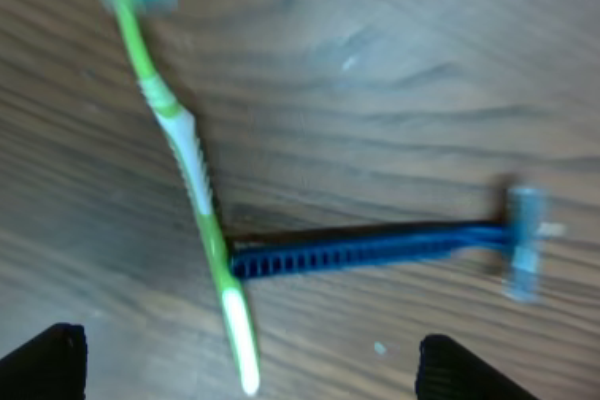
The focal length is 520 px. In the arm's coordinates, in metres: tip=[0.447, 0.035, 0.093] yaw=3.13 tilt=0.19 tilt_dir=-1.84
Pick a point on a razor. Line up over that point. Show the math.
Razor: at (376, 250)
Spot straight below the gripper: (234, 190)
Error right in the image ≈ 0.053 m
Error up in the image ≈ -0.020 m
Image right, in the arm's axes = (cos(yaw), sin(yaw)) = (cos(3.13), sin(3.13)) = (-1.000, 0.012)
Image up, in the arm's axes = (-sin(yaw), cos(yaw)) = (-0.012, -1.000)
Move = error right * image right + error up * image up = 0.053 * (-1.000, 0.012) + (-0.020) * (-0.012, -1.000) = (-0.053, 0.021) m
Goal = tip + move = (0.447, 0.035) + (-0.053, 0.021) = (0.394, 0.056) m
Length of the move = sqrt((-0.053)^2 + 0.021^2) = 0.057 m
Lined up before the move (within 0.02 m)? 0.057 >= 0.02, so no
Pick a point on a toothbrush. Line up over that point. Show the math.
Toothbrush: at (188, 162)
Spot straight below the gripper: (234, 190)
Error right in the image ≈ -0.016 m
Error up in the image ≈ 0.012 m
Image right, in the arm's axes = (cos(yaw), sin(yaw)) = (cos(3.13), sin(3.13)) = (-1.000, 0.012)
Image up, in the arm's axes = (-sin(yaw), cos(yaw)) = (-0.012, -1.000)
Move = error right * image right + error up * image up = -0.016 * (-1.000, 0.012) + 0.012 * (-0.012, -1.000) = (0.016, -0.012) m
Goal = tip + move = (0.447, 0.035) + (0.016, -0.012) = (0.463, 0.023) m
Length of the move = sqrt(0.016^2 + (-0.012)^2) = 0.02000 m
Lined up before the move (within 0.02 m)? 0.02000 >= 0.02, so no
